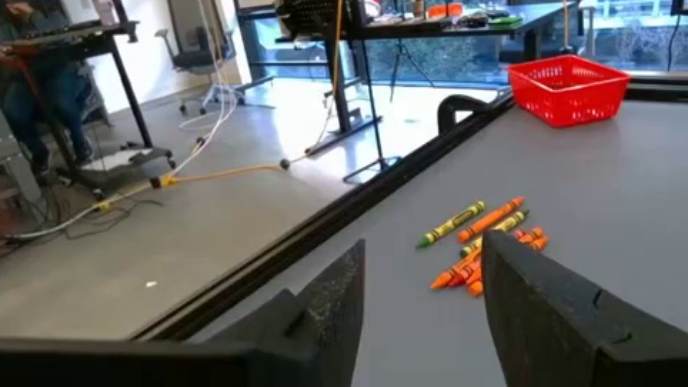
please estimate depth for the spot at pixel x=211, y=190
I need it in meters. 2.77 meters
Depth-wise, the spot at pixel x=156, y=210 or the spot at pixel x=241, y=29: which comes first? the spot at pixel x=156, y=210
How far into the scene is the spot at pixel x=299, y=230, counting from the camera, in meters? 0.43 meters
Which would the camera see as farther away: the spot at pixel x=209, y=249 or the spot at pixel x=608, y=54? the spot at pixel x=608, y=54
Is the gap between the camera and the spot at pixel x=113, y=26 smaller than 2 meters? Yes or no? no
